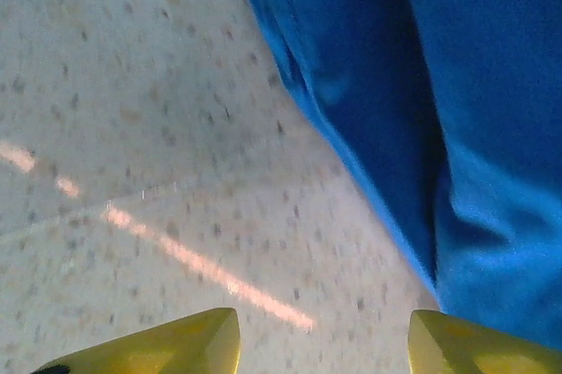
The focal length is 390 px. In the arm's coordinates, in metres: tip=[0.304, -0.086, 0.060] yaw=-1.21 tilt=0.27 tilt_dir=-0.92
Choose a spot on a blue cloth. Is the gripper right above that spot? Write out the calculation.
Blue cloth: at (465, 75)
Where the gripper would land: (288, 230)
Offset right in the image ≈ 0.041 m
Offset up in the image ≈ 0.056 m
Image right, in the arm's axes = (cos(yaw), sin(yaw)) = (cos(-1.21), sin(-1.21)) = (0.353, -0.936)
Image up, in the arm's axes = (-sin(yaw), cos(yaw)) = (0.936, 0.353)
Move = offset right · image right + offset up · image up = 0.041 · (0.353, -0.936) + 0.056 · (0.936, 0.353) = (0.067, -0.019) m
Target = tip + move = (0.304, -0.086) + (0.067, -0.019) = (0.371, -0.105) m
Length of the move = √(0.067² + (-0.019)²) = 0.070 m
Lined up (within 0.02 m)? 0.070 ≥ 0.02, so no
